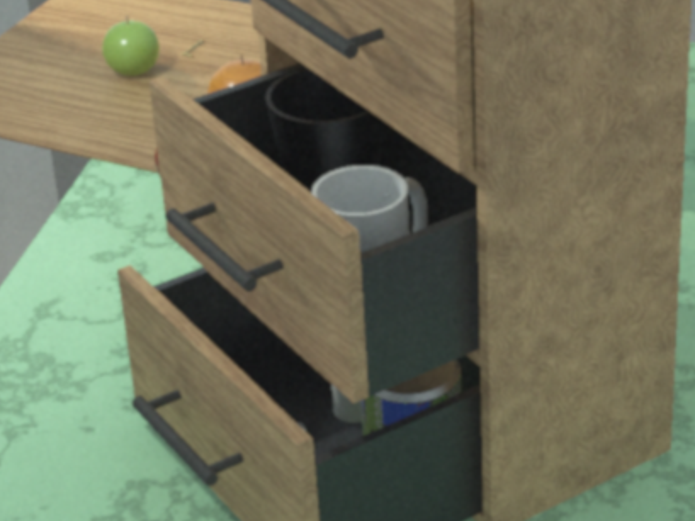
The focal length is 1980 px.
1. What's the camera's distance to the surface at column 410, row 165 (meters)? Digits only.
1.54
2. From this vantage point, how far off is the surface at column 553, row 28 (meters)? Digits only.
1.28
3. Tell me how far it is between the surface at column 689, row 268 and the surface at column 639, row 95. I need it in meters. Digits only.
0.44
